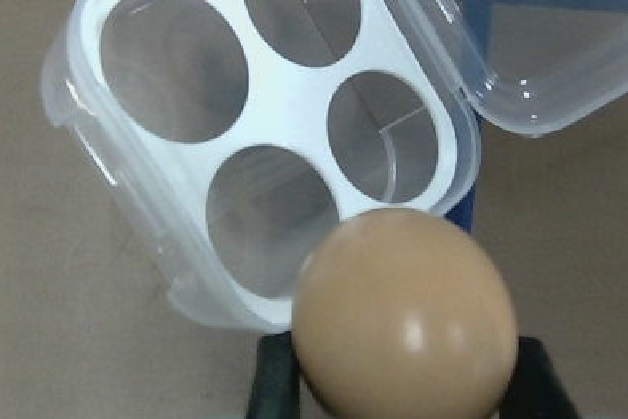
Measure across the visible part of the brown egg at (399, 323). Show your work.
True size ~ 4.4 cm
Opposite edges: (307, 263), (504, 392)
Apparent size = sqrt((504 - 307)**2 + (392 - 263)**2) = 235 px
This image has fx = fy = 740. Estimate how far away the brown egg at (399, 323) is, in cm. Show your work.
Distance from the camera = focal length * true size / apparent size = 740 * 4.4 / 235 = 13.9 cm
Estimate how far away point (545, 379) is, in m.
0.131
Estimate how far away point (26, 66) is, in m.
0.253
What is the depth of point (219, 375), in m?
0.266
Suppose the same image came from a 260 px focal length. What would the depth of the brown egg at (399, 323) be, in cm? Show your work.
Distance from the camera = focal length * true size / apparent size = 260 * 4.4 / 235 = 4.9 cm
